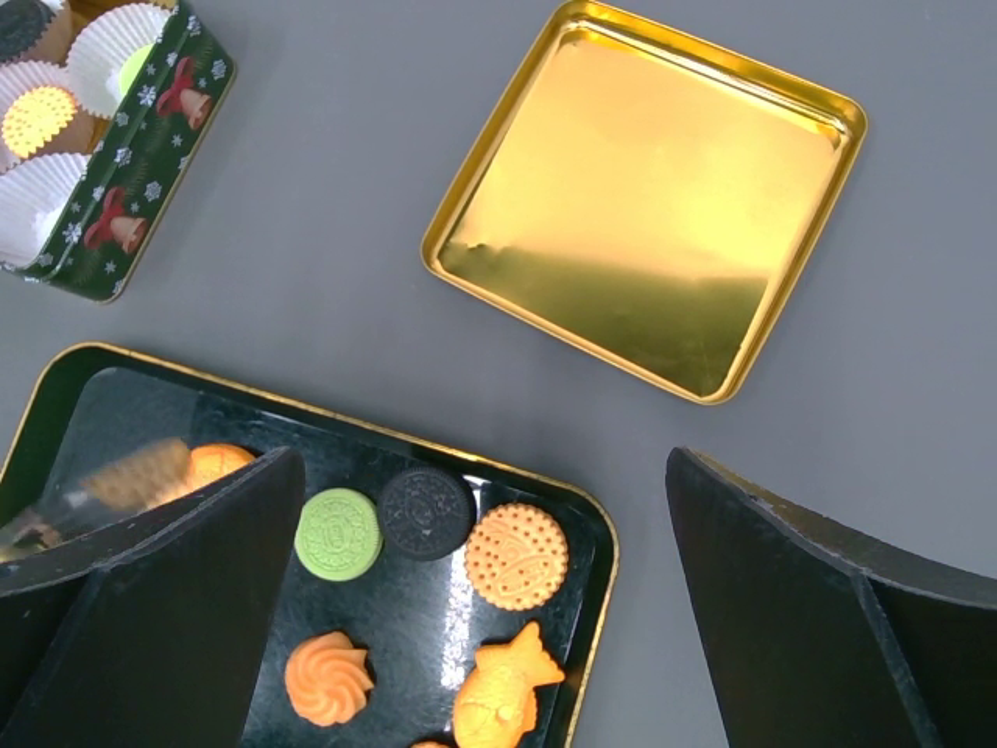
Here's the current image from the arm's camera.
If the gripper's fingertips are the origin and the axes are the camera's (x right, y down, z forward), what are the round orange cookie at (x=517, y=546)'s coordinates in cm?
(1.3, 5.7, 13.3)
